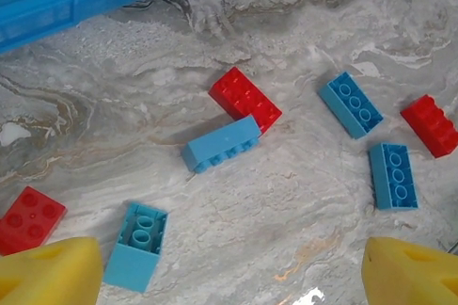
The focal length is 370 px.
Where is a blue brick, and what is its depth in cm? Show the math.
Pixel: (344, 97)
Endpoints: (331, 81), (370, 130)
Size in pixels = √((370 - 331)² + (130 - 81)²) = 63 px
Real size ≈ 6.2 cm
Depth = focal length × real size / size in pixels = 370 × 6.2 / 63 = 36.4 cm
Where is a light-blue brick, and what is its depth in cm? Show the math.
Pixel: (235, 137)
Endpoints: (185, 161), (257, 127)
Size in pixels = √((257 - 185)² + (161 - 127)²) = 80 px
Real size ≈ 6.8 cm
Depth = focal length × real size / size in pixels = 370 × 6.8 / 80 = 31.4 cm
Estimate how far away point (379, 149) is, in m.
0.364
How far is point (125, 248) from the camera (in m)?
0.249
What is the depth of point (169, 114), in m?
0.332
